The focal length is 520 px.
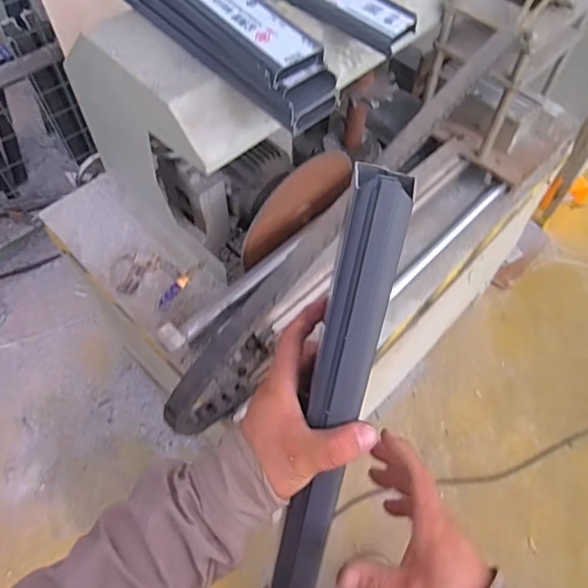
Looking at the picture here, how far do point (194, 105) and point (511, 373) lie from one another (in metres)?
1.383

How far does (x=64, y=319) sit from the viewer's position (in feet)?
5.531

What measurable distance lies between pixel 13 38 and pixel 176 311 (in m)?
1.049

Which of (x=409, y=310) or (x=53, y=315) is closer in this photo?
(x=409, y=310)

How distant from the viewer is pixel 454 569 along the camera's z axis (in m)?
0.394

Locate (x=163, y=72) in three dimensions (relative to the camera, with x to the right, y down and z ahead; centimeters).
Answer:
(-17.1, -29.2, 66.9)

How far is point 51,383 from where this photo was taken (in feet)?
5.261

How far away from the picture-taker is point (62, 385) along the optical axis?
5.246 feet

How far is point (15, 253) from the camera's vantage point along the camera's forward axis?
1800 millimetres

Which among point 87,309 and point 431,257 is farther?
point 87,309

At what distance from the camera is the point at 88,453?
60.88 inches

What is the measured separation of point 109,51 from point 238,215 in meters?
0.430

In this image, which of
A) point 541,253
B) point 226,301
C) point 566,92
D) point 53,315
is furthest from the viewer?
point 541,253

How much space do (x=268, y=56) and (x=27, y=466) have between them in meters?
1.368

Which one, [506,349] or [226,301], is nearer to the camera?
[226,301]

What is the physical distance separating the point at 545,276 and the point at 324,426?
1.666 m

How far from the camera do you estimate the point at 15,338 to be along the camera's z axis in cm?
167.7

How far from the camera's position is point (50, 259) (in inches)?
71.05

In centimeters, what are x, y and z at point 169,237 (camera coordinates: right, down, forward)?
(-23.6, -11.2, 100.9)

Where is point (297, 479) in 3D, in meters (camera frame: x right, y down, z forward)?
(0.004, 0.130, 0.391)

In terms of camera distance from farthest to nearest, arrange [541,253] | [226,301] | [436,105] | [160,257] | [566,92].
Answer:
1. [541,253]
2. [566,92]
3. [160,257]
4. [226,301]
5. [436,105]

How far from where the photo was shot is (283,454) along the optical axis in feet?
1.287

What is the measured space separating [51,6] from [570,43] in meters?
1.214
